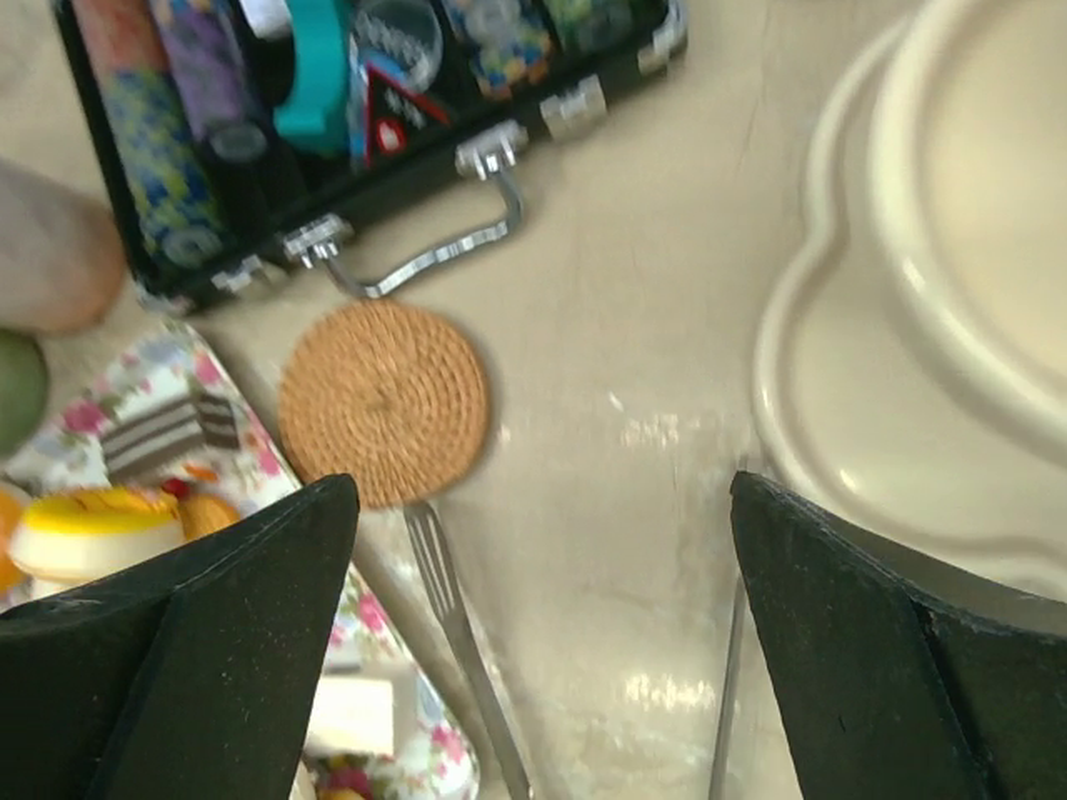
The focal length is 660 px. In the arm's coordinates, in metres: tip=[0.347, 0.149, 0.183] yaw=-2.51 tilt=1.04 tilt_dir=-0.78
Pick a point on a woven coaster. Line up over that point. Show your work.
Woven coaster: at (384, 407)
Where the gripper would land: (636, 498)
Gap right in the picture ~ -0.121 m
Gap up in the picture ~ 0.044 m
Picture right, in the arm's axes = (cos(yaw), sin(yaw)) = (cos(-2.51), sin(-2.51)) = (-0.807, -0.590)
Picture up, in the arm's axes = (-sin(yaw), cos(yaw)) = (0.590, -0.807)
Move = gap right * picture right + gap up * picture up = -0.121 * (-0.807, -0.590) + 0.044 * (0.590, -0.807) = (0.124, 0.036) m
New position = tip + move = (0.347, 0.149) + (0.124, 0.036) = (0.471, 0.185) m
Distance to move = sqrt(0.124**2 + 0.036**2) = 0.129 m
Lined up already (within 0.02 m)? 0.129 >= 0.02, so no
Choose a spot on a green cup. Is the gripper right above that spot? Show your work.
Green cup: at (24, 374)
Where the gripper would land: (636, 498)
Gap right in the picture ~ -0.346 m
Gap up in the picture ~ 0.069 m
Picture right, in the arm's axes = (cos(yaw), sin(yaw)) = (cos(-2.51), sin(-2.51)) = (-0.807, -0.590)
Picture up, in the arm's axes = (-sin(yaw), cos(yaw)) = (0.590, -0.807)
Move = gap right * picture right + gap up * picture up = -0.346 * (-0.807, -0.590) + 0.069 * (0.590, -0.807) = (0.320, 0.148) m
New position = tip + move = (0.347, 0.149) + (0.320, 0.148) = (0.667, 0.297) m
Distance to move = sqrt(0.320**2 + 0.148**2) = 0.353 m
Lined up (within 0.02 m)? 0.353 >= 0.02, so no
